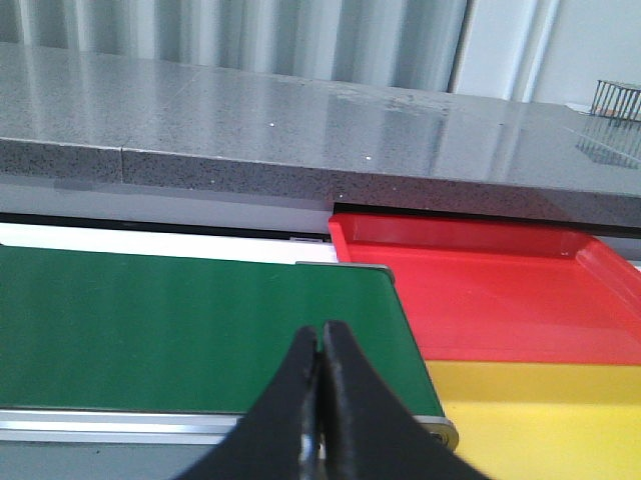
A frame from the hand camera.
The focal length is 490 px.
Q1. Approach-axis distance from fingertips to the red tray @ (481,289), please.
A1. ~361 millimetres

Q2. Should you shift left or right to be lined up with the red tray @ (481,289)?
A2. right

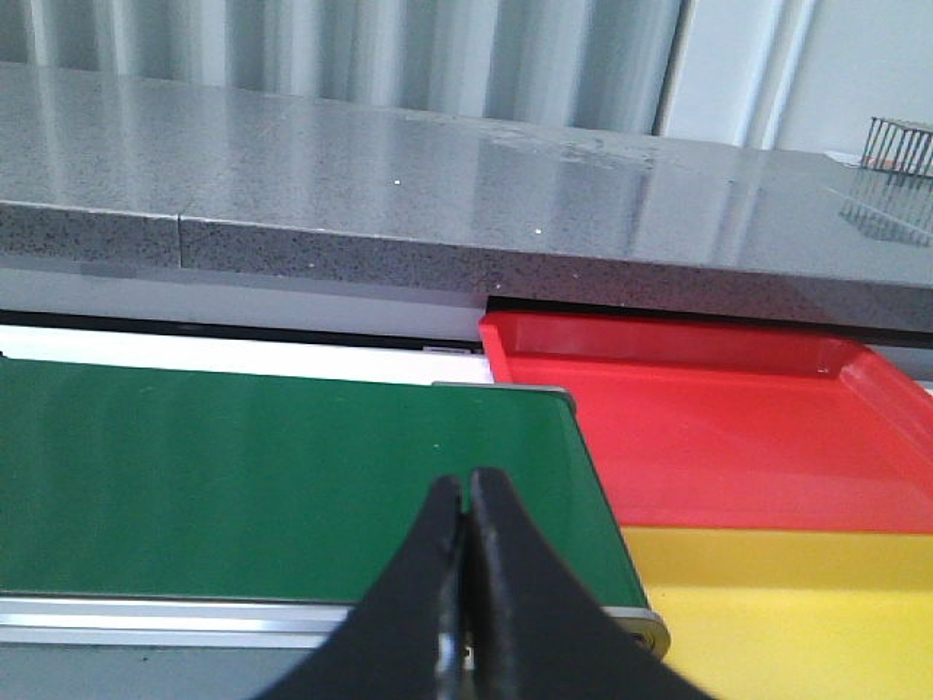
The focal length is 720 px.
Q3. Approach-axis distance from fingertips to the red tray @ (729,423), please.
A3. ~364 millimetres

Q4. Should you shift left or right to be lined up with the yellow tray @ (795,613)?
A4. right

